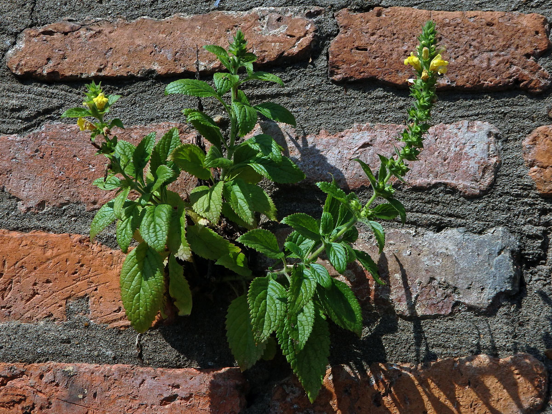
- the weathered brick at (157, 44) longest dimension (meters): 0.229
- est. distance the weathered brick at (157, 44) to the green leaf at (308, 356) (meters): 0.252
